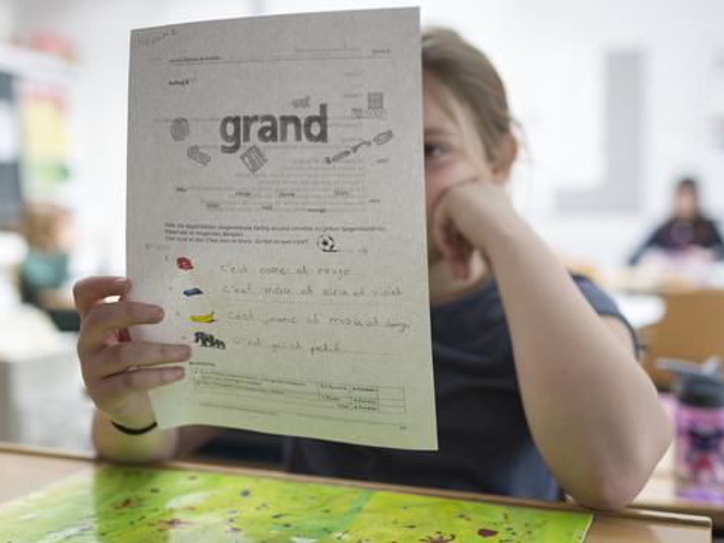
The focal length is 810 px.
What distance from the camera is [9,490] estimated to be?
2.65 ft

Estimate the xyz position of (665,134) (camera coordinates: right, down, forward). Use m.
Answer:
(2.14, -0.96, 5.74)

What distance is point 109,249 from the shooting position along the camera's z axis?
5490mm

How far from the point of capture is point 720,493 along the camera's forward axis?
1.20 meters

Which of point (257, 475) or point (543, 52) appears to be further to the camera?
point (543, 52)

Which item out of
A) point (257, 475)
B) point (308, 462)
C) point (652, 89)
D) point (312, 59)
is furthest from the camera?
point (652, 89)

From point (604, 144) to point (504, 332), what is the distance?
5.10 metres

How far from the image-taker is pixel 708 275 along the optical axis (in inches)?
164

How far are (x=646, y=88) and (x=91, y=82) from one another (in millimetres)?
4239

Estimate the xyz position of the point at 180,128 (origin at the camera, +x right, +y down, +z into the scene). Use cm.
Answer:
(-16, -12, 70)

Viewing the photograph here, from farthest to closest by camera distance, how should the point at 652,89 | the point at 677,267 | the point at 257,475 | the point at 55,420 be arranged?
the point at 652,89
the point at 677,267
the point at 55,420
the point at 257,475

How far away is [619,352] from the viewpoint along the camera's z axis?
825 mm

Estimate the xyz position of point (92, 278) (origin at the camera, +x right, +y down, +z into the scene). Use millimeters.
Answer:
(-256, 6, 763)

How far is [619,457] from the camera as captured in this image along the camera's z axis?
30.4 inches

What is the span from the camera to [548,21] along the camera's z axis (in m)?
5.82

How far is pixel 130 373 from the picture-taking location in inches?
29.5

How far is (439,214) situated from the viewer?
0.97 metres

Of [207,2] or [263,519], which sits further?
[207,2]

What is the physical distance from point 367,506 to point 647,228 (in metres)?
5.48

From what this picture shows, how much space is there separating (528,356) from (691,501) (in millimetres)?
525

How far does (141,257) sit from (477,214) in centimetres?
39

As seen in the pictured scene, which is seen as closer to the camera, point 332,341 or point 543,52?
point 332,341

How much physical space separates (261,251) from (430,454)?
438 mm
